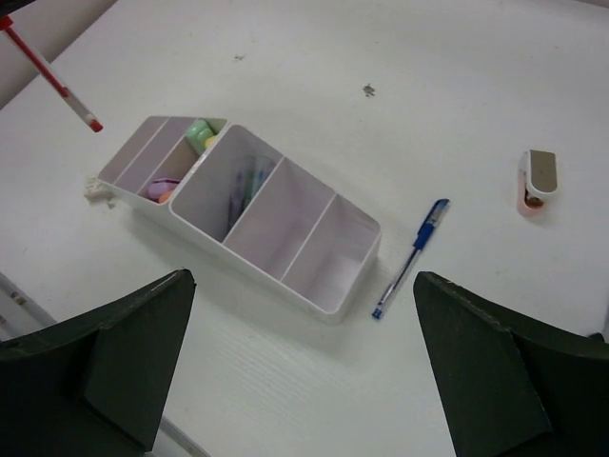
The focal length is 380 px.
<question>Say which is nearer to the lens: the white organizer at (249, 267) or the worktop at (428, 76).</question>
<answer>The white organizer.</answer>
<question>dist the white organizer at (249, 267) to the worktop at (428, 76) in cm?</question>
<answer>34.9cm.</answer>
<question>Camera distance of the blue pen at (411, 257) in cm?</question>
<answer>38.2cm.</answer>
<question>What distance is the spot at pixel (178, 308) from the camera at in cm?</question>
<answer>13.6cm.</answer>
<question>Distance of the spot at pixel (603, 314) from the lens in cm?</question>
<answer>33.7cm.</answer>
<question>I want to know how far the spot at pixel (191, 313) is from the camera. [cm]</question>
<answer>39.0cm.</answer>
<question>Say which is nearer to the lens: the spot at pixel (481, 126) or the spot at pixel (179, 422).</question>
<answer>The spot at pixel (179, 422).</answer>
